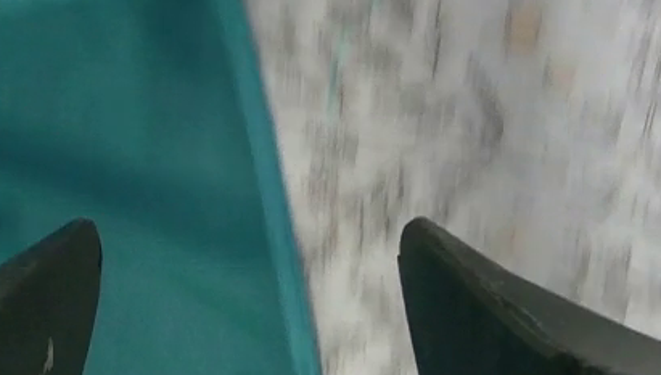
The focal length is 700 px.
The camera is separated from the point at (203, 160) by 23.4 centimetres.
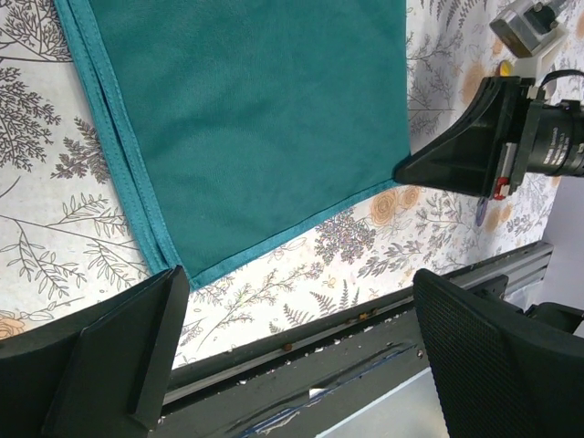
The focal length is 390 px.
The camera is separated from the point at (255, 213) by 29.0 centimetres.
